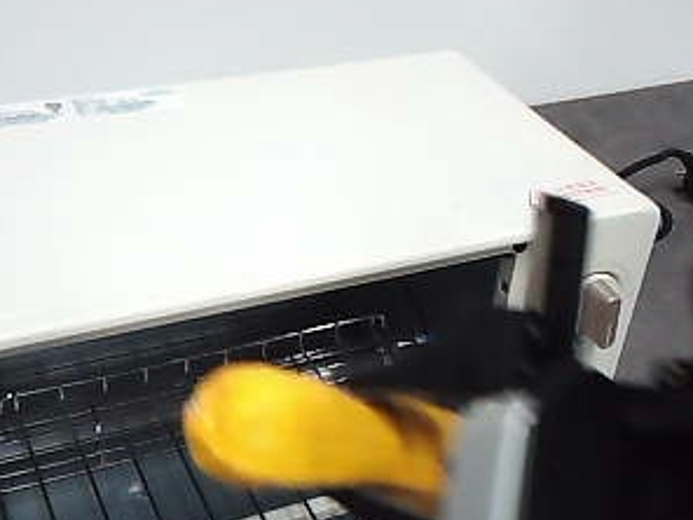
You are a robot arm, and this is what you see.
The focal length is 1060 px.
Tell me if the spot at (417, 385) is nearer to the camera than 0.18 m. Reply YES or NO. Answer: NO.
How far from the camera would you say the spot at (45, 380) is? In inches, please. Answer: Its depth is about 22.5 in.
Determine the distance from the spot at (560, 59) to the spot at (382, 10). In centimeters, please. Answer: Estimated: 21.1 cm.
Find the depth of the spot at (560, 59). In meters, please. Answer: Looks like 1.070 m.
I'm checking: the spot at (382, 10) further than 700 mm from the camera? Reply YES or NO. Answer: YES.
